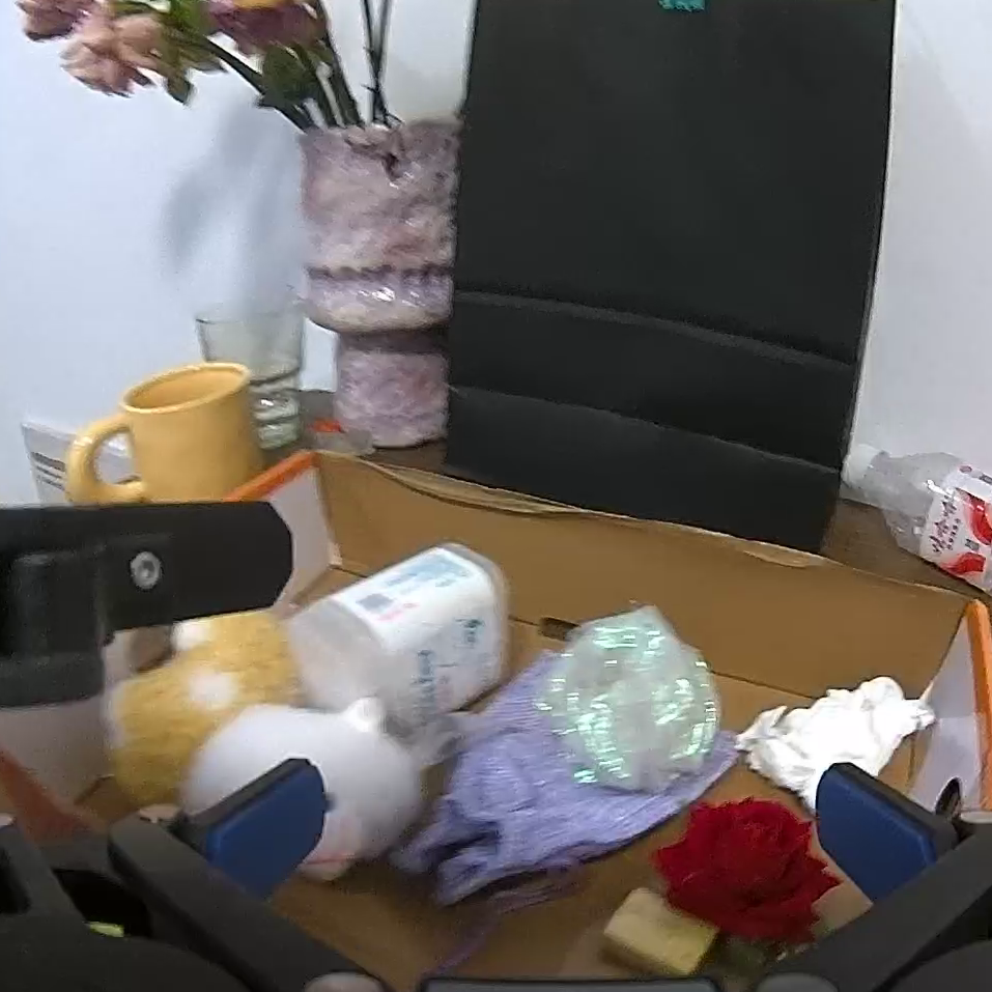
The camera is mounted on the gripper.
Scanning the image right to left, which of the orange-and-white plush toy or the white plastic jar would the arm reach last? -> the orange-and-white plush toy
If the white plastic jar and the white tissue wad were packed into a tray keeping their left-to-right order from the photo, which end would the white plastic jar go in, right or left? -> left
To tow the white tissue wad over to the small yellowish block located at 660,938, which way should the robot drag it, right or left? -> left
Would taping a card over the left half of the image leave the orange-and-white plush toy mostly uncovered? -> no
